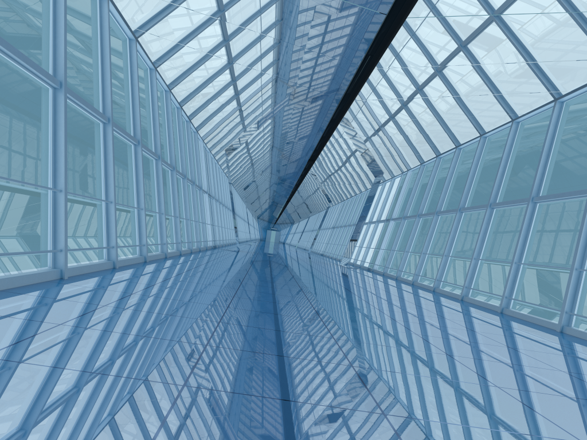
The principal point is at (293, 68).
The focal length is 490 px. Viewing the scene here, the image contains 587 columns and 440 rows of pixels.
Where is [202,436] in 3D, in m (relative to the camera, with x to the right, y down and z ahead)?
(-0.35, 1.41, 1.86)

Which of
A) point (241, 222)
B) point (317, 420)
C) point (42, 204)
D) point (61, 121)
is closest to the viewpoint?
point (317, 420)

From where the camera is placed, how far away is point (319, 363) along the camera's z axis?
3.27m

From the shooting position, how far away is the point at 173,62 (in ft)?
37.8

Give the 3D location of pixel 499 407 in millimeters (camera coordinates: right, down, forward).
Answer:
(1205, 1985, 2847)

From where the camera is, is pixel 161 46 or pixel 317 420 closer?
pixel 317 420

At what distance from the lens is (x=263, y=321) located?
4606 millimetres

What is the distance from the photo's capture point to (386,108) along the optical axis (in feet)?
34.8

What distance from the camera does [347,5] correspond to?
619 centimetres

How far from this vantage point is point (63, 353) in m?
2.66

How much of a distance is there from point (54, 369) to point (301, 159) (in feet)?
51.6

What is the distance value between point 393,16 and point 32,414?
546 cm

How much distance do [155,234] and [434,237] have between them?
1763cm

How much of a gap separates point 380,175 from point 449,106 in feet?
42.9

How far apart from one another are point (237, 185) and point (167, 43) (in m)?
30.8

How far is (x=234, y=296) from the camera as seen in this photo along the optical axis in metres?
6.09

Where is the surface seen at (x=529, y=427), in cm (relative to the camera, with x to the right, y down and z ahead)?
(124, 189, 255)

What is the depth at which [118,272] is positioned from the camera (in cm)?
682

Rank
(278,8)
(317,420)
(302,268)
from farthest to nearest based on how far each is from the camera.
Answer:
(302,268)
(278,8)
(317,420)

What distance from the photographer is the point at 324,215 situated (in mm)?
41226

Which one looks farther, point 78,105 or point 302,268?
point 302,268

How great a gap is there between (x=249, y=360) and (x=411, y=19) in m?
4.32
